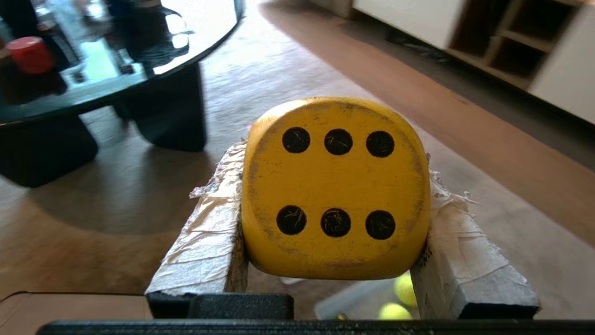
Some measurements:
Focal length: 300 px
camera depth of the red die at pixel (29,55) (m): 0.527
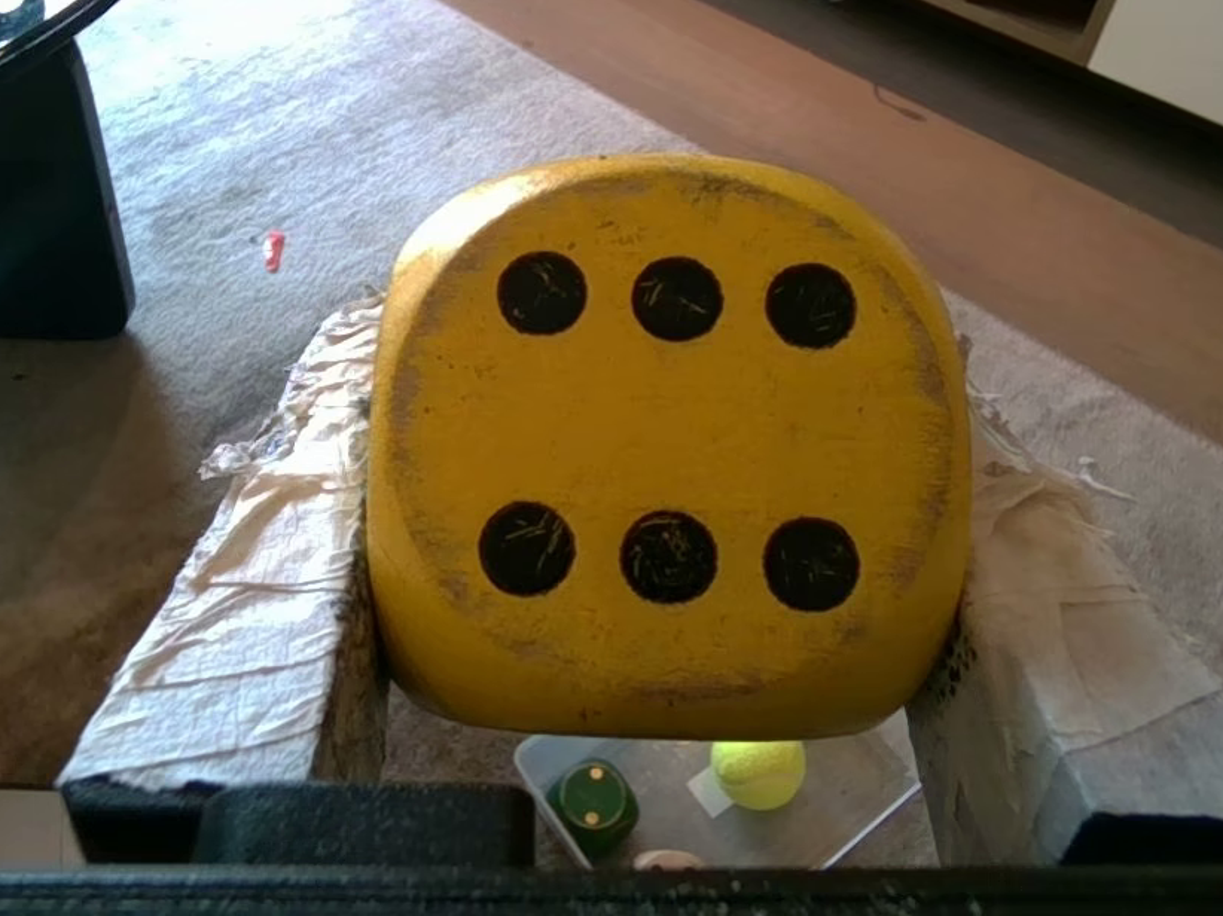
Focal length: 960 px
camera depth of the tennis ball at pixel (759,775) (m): 0.666
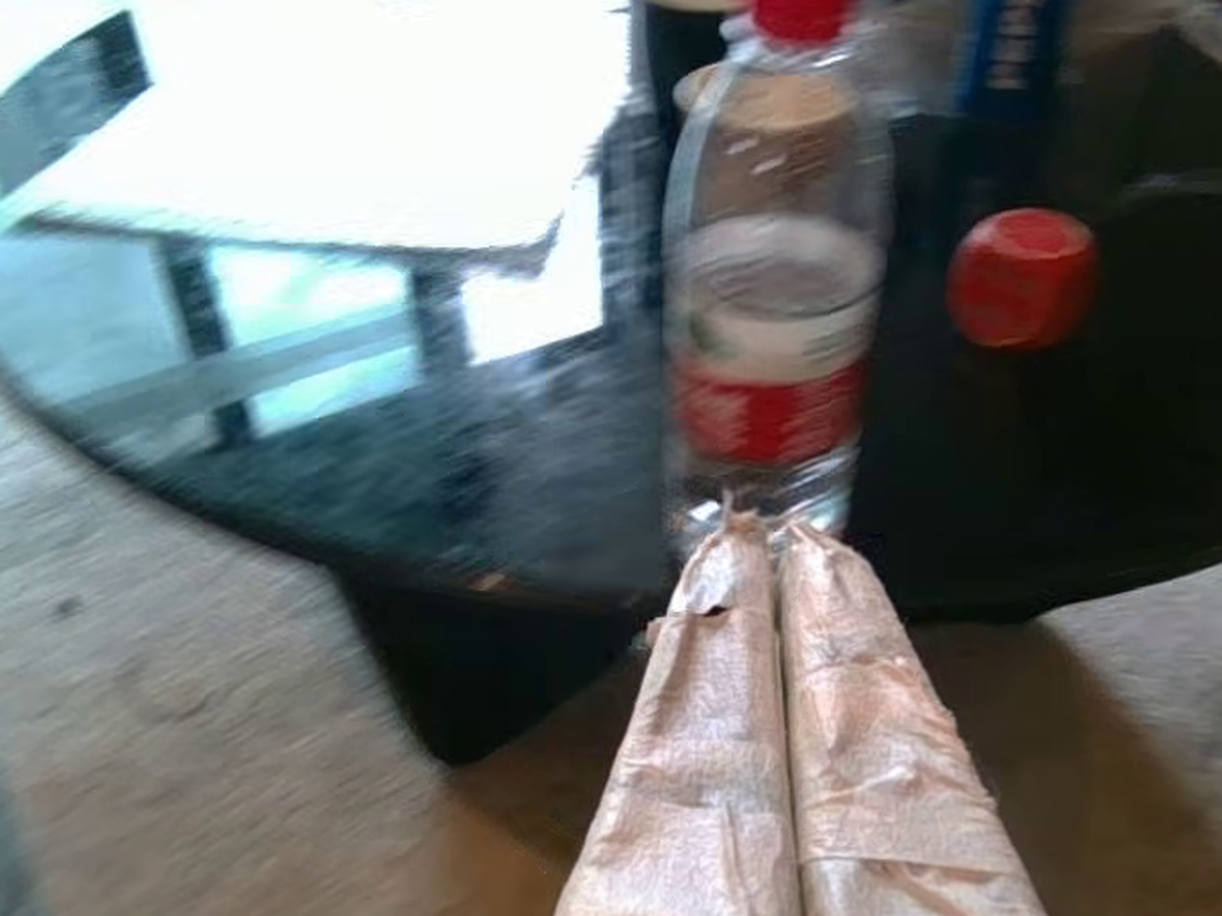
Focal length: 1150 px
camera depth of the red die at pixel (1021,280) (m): 0.528
